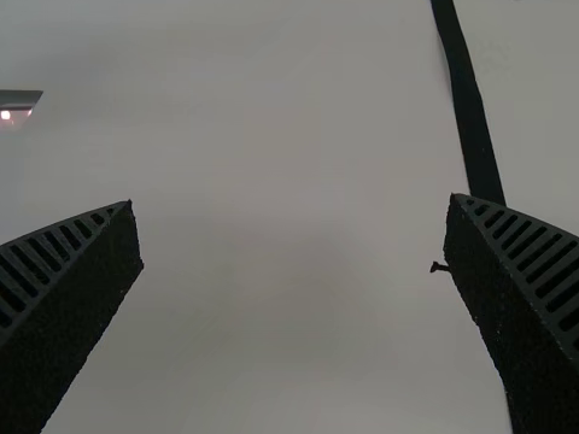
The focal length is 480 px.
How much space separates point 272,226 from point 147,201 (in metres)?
0.09

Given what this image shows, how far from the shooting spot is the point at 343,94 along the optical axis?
0.41m

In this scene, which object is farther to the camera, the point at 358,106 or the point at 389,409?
the point at 358,106

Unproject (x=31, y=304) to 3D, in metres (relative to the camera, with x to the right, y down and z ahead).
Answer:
(-0.045, 0.015, 0.085)

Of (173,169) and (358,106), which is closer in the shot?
(173,169)

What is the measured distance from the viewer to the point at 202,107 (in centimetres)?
40.7

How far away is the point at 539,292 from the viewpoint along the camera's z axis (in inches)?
3.22

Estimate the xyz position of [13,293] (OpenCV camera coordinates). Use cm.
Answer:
(-4.9, 1.4, 8.7)

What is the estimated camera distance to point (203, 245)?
32.6 centimetres

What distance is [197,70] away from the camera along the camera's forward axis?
437 mm

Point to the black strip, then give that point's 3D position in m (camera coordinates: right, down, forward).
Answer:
[466,95], at (0.153, -0.105, 0.401)

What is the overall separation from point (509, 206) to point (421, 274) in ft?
0.30

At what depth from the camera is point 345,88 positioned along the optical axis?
41.4 cm

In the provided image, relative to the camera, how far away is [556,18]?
18.28 inches

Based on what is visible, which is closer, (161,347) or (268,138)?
(161,347)

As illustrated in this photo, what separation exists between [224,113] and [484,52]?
251mm

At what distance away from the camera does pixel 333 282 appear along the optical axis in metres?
0.30

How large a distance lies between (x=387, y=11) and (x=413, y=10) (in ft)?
0.09
